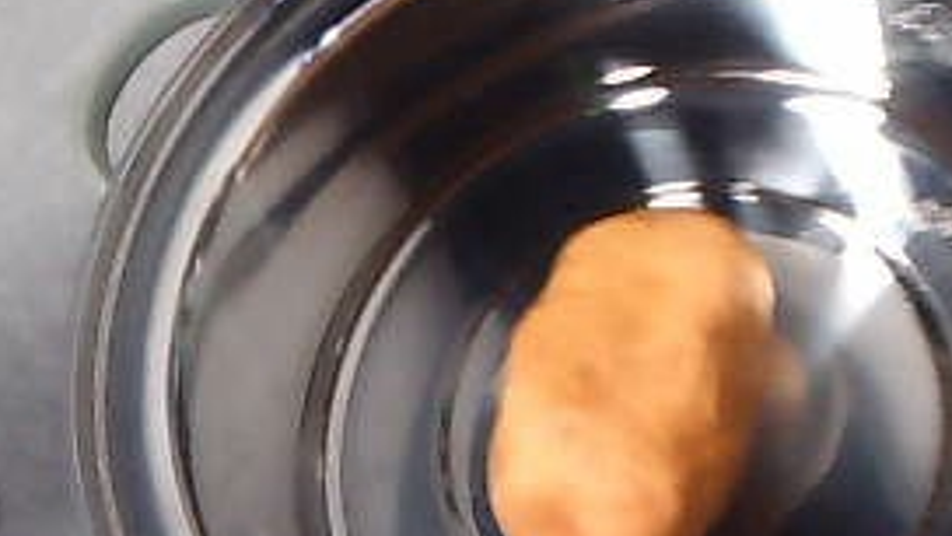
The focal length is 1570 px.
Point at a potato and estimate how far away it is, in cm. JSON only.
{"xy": [645, 355], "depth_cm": 34.5}
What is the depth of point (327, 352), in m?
0.415
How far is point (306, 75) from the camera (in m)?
0.364
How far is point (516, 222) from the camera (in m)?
0.429
